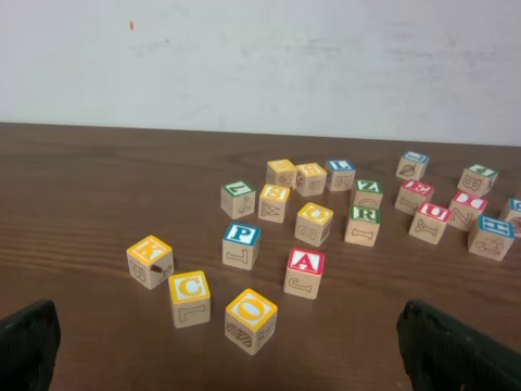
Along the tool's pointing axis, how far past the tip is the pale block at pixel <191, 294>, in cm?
Approx. 14.2 cm
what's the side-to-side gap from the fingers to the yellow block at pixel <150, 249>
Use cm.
6.8 cm left
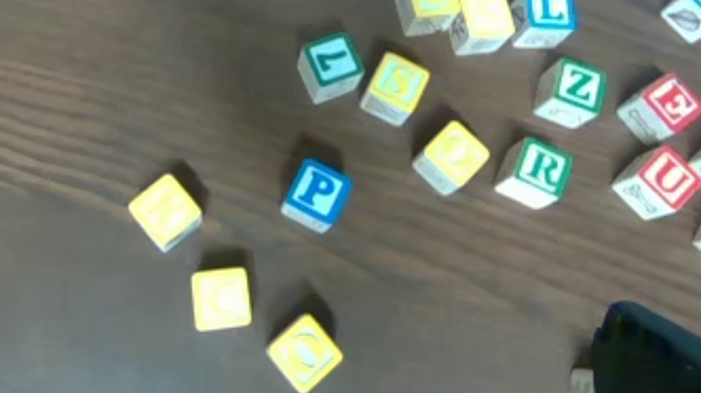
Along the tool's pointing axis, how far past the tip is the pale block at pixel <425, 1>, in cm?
Approx. 34.9 cm
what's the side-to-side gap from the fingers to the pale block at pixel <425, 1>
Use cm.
10.6 cm right
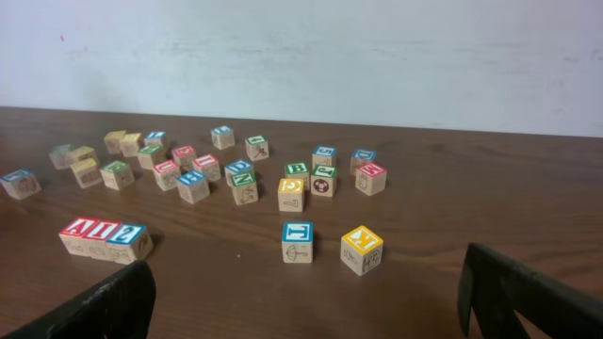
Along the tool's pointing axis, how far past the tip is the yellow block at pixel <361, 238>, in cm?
Approx. 17.2 cm
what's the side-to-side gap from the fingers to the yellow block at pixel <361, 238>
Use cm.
6.0 cm right
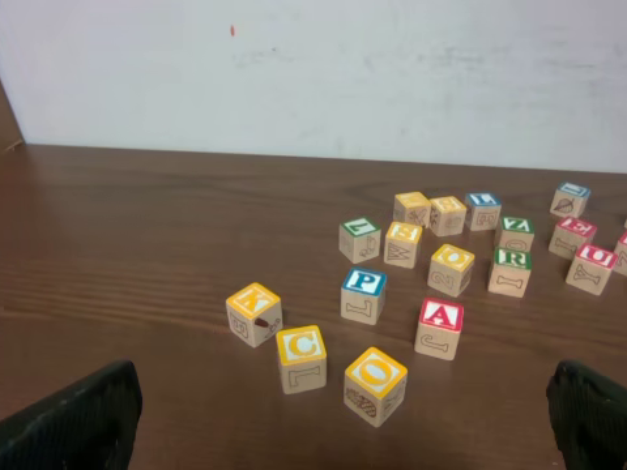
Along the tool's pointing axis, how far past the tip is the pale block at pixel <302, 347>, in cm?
Approx. 14.7 cm
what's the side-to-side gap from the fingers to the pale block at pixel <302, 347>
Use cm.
2.5 cm left
